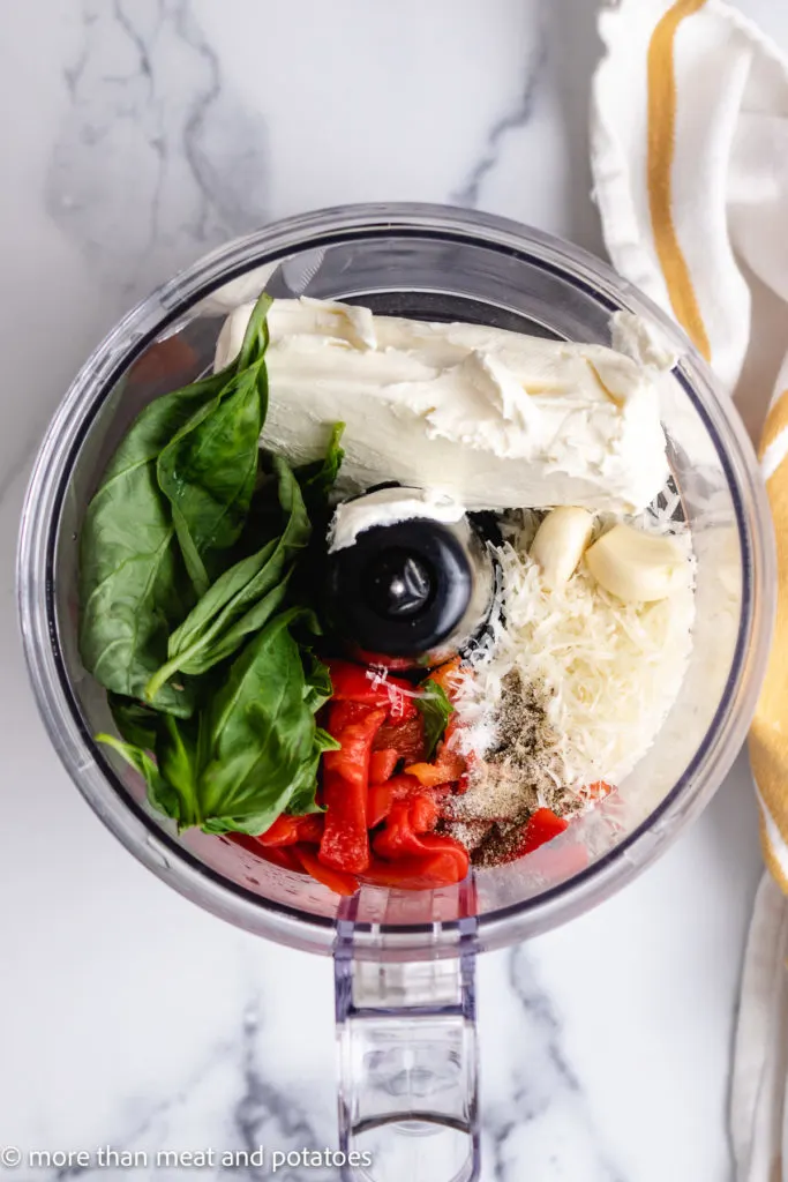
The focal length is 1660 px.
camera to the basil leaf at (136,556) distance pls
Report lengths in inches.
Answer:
The basil leaf at (136,556) sits about 16.0 inches away.
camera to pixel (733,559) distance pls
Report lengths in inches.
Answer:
Pixel (733,559) sits about 18.0 inches away.
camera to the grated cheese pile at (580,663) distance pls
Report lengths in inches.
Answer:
The grated cheese pile at (580,663) sits about 17.3 inches away.
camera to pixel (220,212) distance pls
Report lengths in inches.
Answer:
Pixel (220,212) sits about 19.1 inches away.
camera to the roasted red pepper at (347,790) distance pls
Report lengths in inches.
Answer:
The roasted red pepper at (347,790) sits about 17.0 inches away.
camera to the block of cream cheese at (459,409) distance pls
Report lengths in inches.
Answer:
The block of cream cheese at (459,409) sits about 16.0 inches away.
